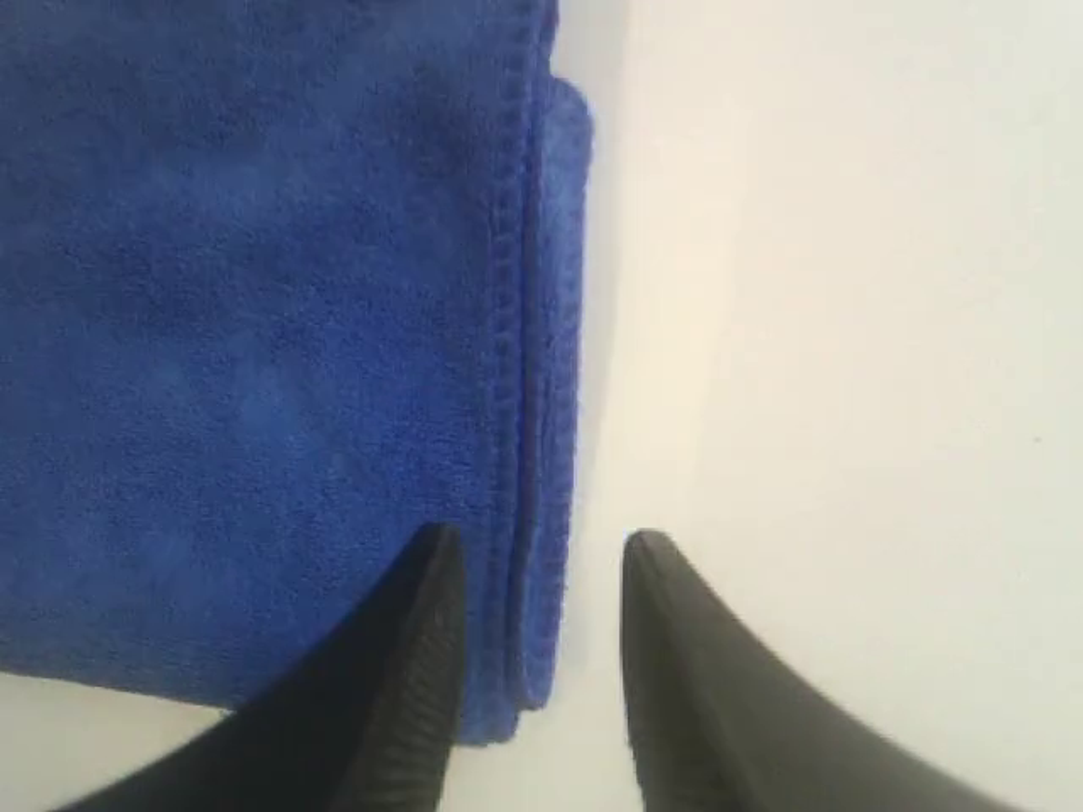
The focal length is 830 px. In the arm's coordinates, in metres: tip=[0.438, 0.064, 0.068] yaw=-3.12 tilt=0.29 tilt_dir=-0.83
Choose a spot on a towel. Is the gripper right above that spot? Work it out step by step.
Towel: at (256, 339)
Where the gripper would land: (587, 480)
Gap right in the picture ≈ -0.070 m
Gap up in the picture ≈ 0.030 m
Picture right, in the arm's axes = (cos(yaw), sin(yaw)) = (cos(-3.12), sin(-3.12)) = (-1.000, -0.022)
Picture up, in the arm's axes = (-sin(yaw), cos(yaw)) = (0.022, -1.000)
Move = gap right × picture right + gap up × picture up = -0.070 × (-1.000, -0.022) + 0.030 × (0.022, -1.000) = (0.071, -0.028) m
New position = tip + move = (0.438, 0.064) + (0.071, -0.028) = (0.509, 0.036) m
Distance to move = √(0.071² + (-0.028)²) = 0.076 m
Lined up (within 0.02 m)? 0.076 ≥ 0.02, so no
